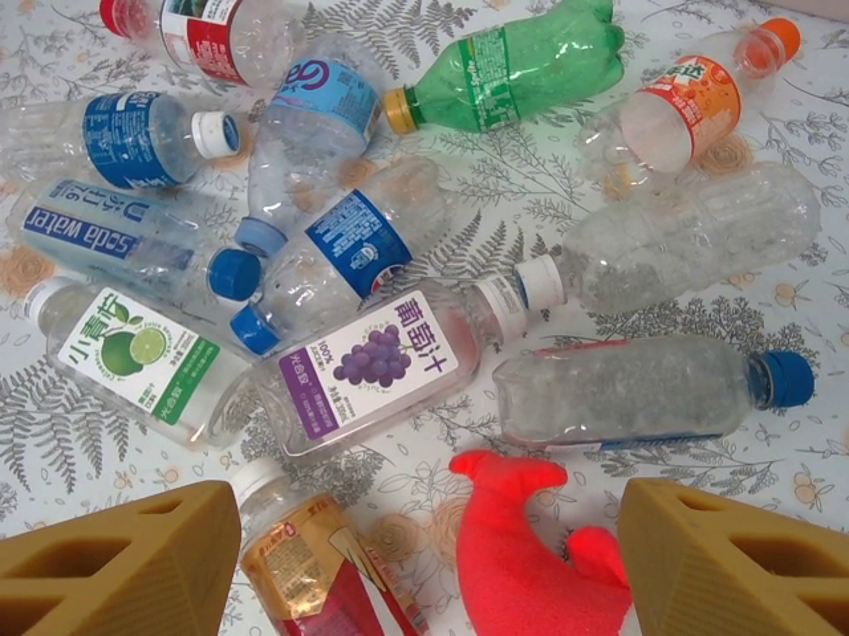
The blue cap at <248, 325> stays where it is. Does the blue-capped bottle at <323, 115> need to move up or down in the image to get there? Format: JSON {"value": "down"}
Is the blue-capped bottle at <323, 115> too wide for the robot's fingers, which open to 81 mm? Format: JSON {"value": false}
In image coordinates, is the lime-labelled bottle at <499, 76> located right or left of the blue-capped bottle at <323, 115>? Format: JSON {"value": "right"}
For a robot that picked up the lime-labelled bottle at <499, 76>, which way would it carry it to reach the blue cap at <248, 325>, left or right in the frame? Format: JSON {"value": "left"}
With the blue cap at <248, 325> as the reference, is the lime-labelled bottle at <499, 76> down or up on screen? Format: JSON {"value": "up"}
